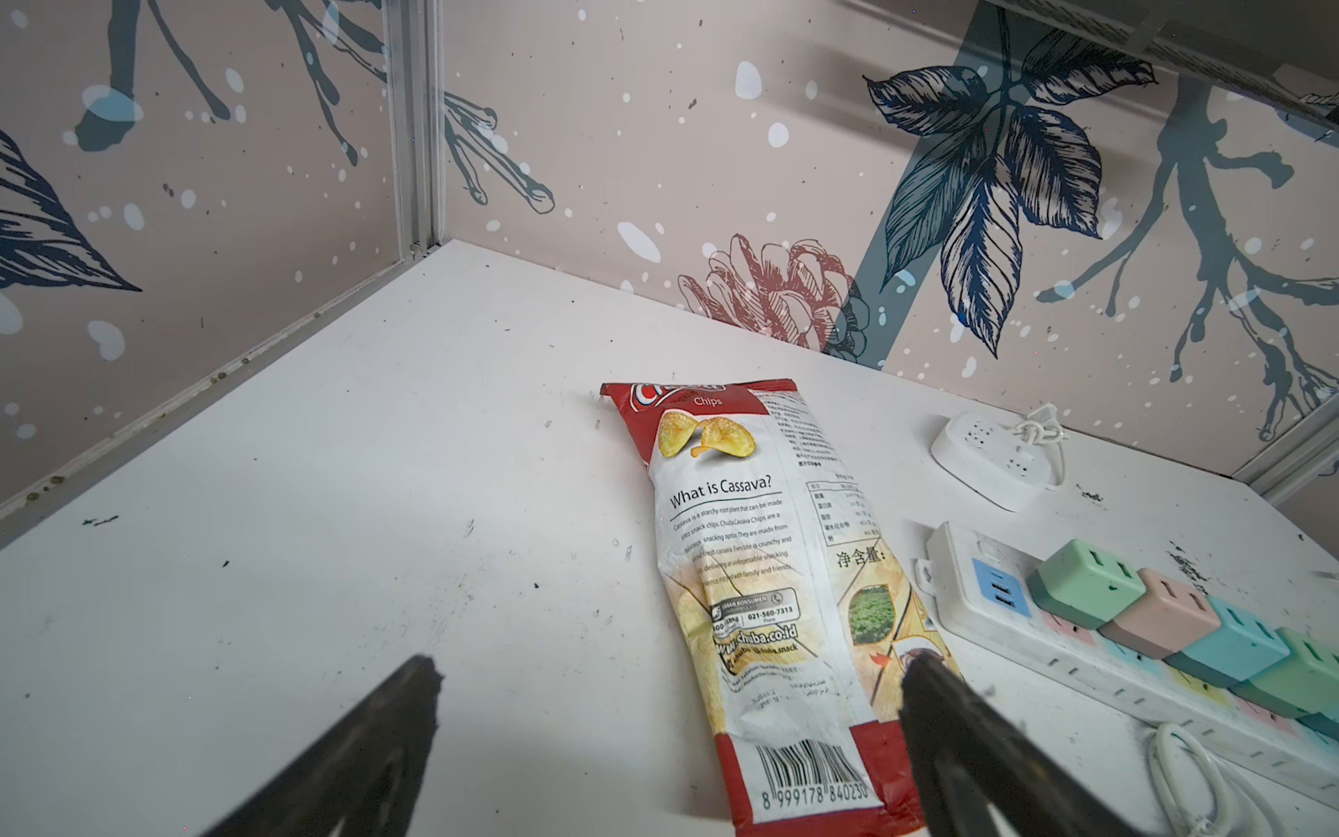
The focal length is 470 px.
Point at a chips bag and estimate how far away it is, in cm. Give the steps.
Location: (759, 566)
Edges: (681, 631), (900, 564)
Size in the image = sqrt((900 - 681)^2 + (631 - 564)^2) = 229 px
Real size ≈ 13.7 cm
Depth = focal length * real size / size in the image = 470 * 13.7 / 229 = 28.1 cm
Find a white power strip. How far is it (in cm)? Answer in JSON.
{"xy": [1013, 624], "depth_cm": 30.3}
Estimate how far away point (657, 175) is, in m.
0.565
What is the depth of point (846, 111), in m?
0.518
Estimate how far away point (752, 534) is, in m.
0.277
